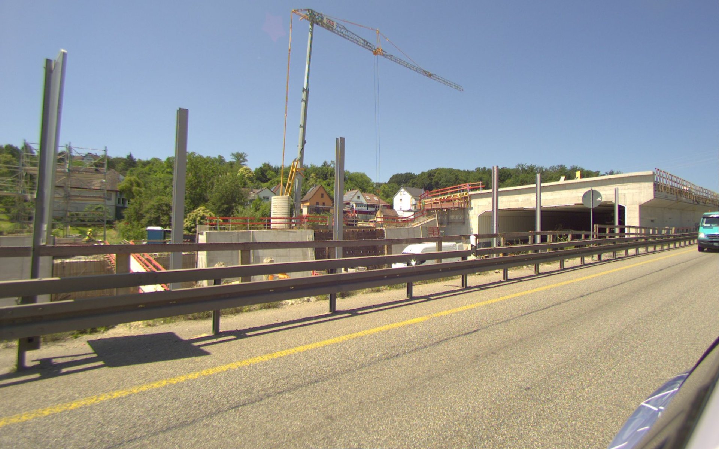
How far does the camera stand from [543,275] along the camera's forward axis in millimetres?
10980

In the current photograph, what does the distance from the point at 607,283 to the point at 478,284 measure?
3.31m

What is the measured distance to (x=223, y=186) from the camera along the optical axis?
66.7 m

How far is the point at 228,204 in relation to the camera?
6684 cm

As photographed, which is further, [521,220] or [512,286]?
[521,220]

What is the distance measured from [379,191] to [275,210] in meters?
18.3

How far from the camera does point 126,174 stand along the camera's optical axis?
73426 mm

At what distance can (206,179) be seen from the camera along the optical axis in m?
79.2

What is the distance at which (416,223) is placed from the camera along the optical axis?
4750 cm

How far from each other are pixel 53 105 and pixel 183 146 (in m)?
4.37

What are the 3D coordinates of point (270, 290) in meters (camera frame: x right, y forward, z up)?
(-5.91, 26.25, -4.76)

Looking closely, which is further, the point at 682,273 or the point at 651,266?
the point at 651,266

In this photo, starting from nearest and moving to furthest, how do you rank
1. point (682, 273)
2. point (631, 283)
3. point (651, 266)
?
point (631, 283), point (682, 273), point (651, 266)

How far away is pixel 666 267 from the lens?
42.1ft

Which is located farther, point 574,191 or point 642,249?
point 574,191

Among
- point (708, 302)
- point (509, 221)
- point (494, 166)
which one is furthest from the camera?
point (509, 221)

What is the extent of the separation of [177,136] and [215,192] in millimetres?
64530

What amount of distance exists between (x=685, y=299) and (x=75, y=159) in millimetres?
38329

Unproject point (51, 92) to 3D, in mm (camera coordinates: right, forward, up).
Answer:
(-3380, 4139, 1371)

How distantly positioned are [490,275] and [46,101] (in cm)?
1044

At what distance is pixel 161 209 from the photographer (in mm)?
57169

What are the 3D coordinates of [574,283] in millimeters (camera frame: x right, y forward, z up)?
(5502, 9323, -1525)

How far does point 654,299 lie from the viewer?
7.43m
